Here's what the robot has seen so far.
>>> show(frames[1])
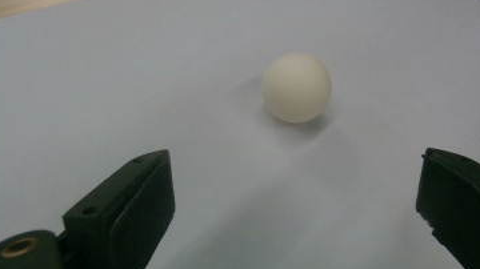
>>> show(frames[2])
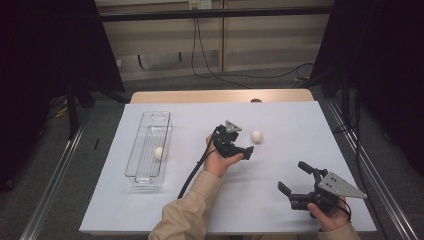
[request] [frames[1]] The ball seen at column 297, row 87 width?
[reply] Approximately 0.038 metres.
